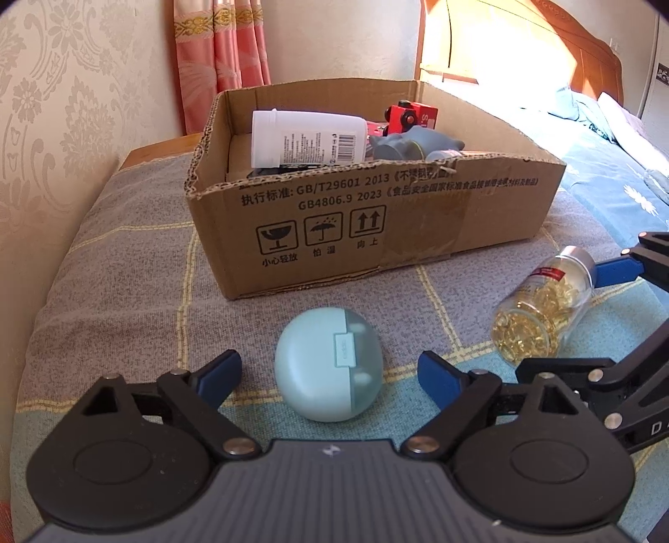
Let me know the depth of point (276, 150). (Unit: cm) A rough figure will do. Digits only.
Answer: 20
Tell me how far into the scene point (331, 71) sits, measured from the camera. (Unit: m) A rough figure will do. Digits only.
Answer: 1.17
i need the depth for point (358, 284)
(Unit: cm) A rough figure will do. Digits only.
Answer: 19
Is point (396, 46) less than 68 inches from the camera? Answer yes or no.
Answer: Yes
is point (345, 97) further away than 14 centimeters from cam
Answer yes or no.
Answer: Yes
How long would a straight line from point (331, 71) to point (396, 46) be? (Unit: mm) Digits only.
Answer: 335
